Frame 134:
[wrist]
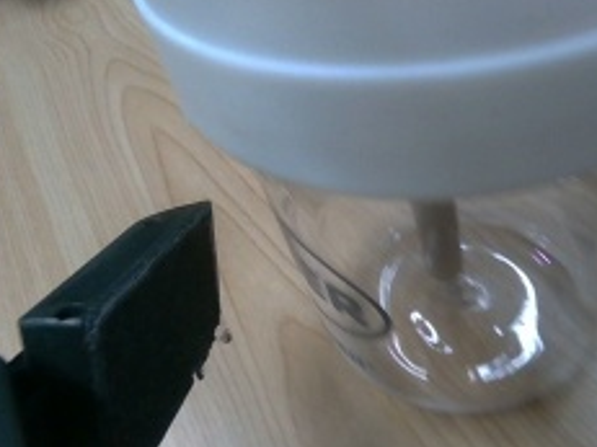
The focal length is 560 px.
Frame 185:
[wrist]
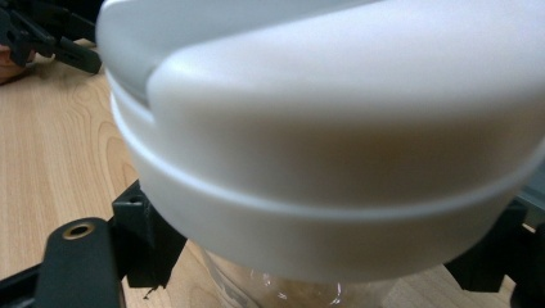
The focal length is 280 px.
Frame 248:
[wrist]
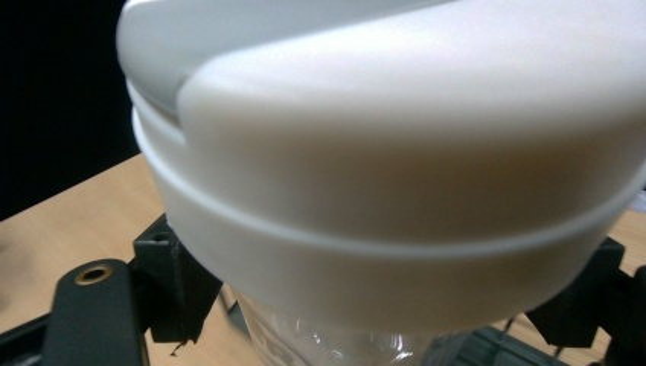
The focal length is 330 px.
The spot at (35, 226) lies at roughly 41.6 cm from the camera.
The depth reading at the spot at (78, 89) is 58.0 cm.
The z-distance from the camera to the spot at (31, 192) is 58.0 cm.
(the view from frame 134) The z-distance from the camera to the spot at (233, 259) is 17.7 cm.
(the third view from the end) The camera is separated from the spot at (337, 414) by 13.6 cm.
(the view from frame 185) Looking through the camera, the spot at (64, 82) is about 30.2 cm away.
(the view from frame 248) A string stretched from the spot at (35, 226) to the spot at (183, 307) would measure 47.8 cm.
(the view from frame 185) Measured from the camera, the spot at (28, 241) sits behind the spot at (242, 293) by 5.1 cm.
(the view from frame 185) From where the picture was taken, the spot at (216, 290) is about 11.1 cm away.
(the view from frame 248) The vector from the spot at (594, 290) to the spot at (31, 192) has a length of 76.6 cm.
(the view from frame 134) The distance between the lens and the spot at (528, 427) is 12.2 cm.
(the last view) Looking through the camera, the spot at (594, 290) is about 7.0 cm away.
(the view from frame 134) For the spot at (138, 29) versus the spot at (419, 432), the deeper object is the spot at (138, 29).
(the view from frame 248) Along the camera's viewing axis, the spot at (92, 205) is 43.6 cm out.
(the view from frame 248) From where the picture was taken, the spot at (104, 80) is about 60.1 cm away.
